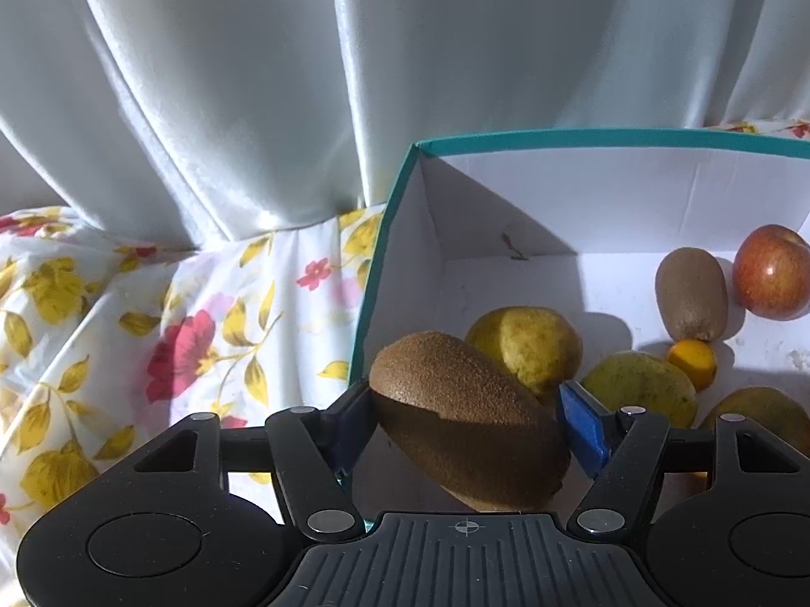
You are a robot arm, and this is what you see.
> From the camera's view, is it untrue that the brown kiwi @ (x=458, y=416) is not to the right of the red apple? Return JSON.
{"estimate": "no"}
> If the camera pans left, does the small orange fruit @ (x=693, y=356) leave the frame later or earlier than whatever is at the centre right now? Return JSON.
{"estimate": "earlier"}
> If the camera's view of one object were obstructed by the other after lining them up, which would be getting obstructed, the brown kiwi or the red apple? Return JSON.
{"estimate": "the red apple"}
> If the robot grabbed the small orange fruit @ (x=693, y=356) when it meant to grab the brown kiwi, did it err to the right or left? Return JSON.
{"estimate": "right"}
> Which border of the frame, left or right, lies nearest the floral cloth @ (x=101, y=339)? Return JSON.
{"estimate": "left"}
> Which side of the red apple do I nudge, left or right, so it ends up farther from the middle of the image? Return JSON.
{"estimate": "left"}
